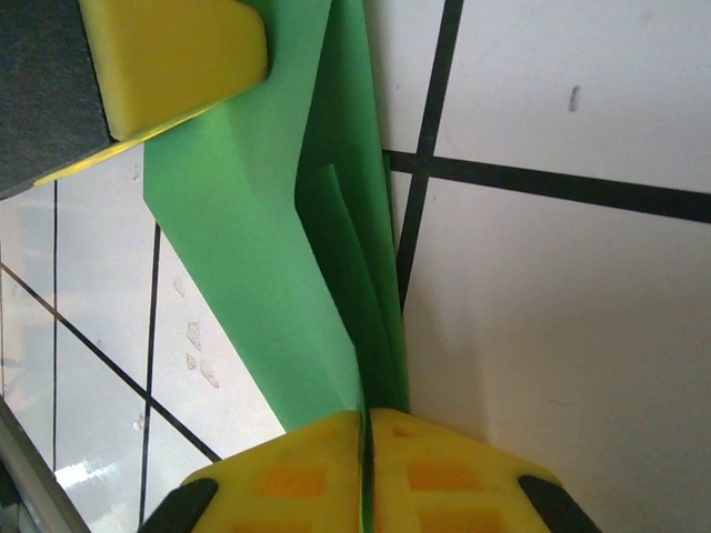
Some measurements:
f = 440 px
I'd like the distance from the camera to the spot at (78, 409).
About 0.216 m.

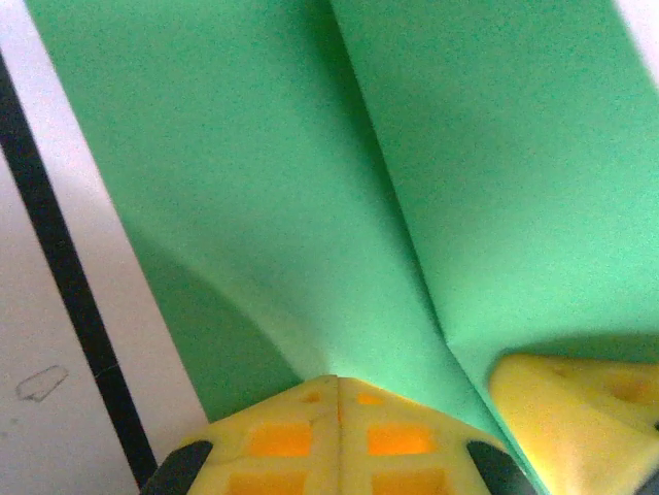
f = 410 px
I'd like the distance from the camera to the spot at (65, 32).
About 0.055 m.

